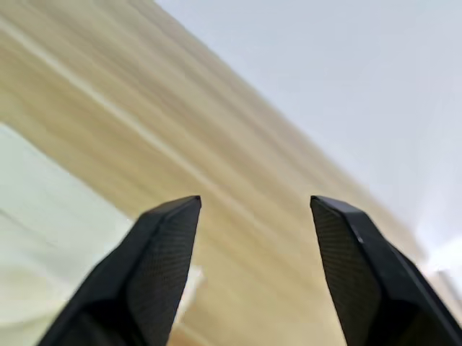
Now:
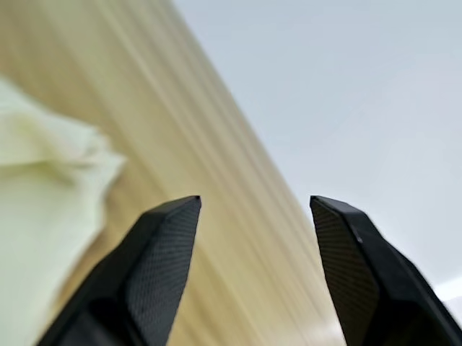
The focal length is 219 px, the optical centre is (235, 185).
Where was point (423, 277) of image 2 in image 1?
on the gripper
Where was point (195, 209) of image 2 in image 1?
on the gripper
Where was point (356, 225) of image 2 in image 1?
on the gripper
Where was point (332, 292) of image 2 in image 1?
on the gripper
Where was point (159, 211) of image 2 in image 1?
on the gripper
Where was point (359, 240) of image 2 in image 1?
on the gripper
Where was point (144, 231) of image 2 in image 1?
on the gripper
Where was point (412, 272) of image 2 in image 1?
on the gripper
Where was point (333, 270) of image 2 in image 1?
on the gripper
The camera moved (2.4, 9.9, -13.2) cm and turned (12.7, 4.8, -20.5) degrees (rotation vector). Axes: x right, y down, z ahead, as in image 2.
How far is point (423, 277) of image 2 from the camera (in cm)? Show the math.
Match in image 1: it moves with the camera, so can't triangulate
Depth ≈ 5.7 cm
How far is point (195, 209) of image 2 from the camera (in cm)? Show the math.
Match in image 1: it moves with the camera, so can't triangulate
Depth ≈ 9.4 cm
